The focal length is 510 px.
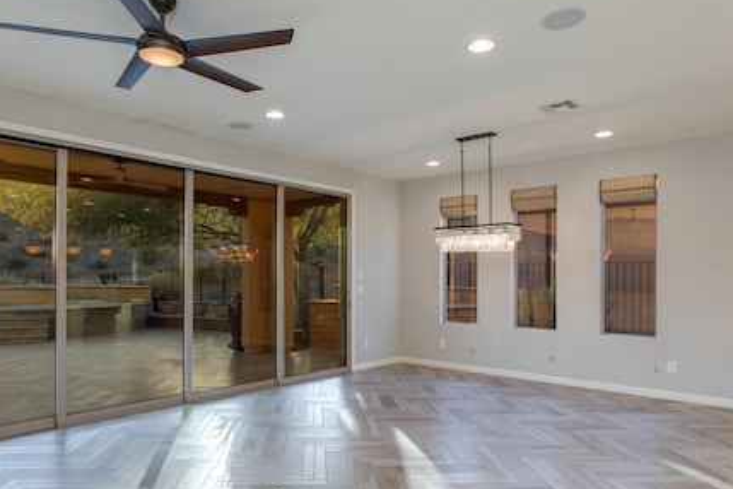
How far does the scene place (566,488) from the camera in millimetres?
3270

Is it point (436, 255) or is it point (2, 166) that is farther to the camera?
point (436, 255)

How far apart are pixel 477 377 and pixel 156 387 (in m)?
4.00

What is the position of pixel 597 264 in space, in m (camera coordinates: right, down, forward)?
(2.74, 0.24, 6.23)

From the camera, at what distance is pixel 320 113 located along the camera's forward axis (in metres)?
4.74

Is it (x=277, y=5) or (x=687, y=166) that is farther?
(x=687, y=166)

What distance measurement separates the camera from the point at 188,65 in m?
2.85

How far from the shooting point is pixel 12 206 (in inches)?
163

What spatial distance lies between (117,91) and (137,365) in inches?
106

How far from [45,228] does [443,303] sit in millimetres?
5143

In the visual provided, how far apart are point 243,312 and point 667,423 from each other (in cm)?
451

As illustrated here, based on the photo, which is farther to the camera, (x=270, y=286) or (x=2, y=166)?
(x=270, y=286)

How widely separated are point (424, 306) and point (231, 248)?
3143 mm

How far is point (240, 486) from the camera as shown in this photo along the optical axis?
316 cm

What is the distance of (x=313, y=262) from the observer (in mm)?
6829

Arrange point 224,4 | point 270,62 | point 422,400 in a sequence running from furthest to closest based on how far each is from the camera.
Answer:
point 422,400 > point 270,62 > point 224,4

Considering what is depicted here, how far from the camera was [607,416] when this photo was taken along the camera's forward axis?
4.95 meters

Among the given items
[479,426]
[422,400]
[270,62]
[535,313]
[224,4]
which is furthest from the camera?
[535,313]

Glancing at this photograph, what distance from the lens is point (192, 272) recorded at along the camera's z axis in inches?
208

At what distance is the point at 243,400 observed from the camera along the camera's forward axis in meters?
5.29

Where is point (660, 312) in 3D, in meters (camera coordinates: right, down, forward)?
(3.25, 0.76, 5.82)

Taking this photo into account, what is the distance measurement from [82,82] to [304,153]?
2753 mm

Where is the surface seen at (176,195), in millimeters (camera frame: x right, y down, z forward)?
(-2009, -508, 5263)
